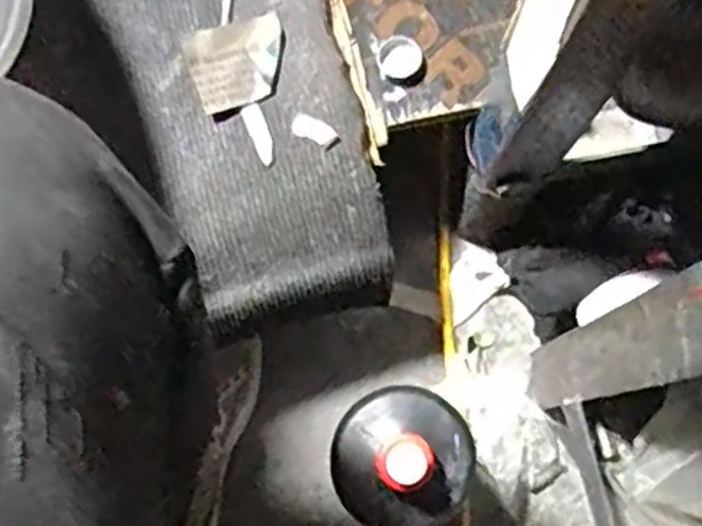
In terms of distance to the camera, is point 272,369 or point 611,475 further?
point 272,369

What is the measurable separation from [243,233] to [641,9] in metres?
0.30

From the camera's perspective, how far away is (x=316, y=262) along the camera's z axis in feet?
1.89

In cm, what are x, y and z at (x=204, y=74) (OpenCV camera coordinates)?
(-9.7, -12.4, 56.3)

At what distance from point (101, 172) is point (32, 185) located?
3.1cm

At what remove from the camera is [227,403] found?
67.0 centimetres

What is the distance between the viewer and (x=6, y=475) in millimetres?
220

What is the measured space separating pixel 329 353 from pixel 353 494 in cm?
25.9

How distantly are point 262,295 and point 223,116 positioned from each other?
0.12 m

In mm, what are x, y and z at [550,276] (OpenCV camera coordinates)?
(157, 11, 668)

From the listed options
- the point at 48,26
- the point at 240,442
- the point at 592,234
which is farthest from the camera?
the point at 240,442

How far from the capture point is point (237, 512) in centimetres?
70.2

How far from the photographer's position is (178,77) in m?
0.57

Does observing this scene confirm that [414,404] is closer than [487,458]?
Yes

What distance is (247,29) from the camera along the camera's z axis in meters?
0.57

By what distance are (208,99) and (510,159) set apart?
0.658ft

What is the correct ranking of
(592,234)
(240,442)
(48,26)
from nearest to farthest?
(48,26), (592,234), (240,442)

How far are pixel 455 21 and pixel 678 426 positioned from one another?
312 millimetres

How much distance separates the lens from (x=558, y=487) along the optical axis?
0.70 m

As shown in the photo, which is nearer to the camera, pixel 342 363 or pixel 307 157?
pixel 307 157

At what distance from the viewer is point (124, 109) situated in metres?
0.59

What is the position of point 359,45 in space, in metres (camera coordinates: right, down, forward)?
(0.006, -0.149, 0.582)

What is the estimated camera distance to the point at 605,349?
0.51 meters
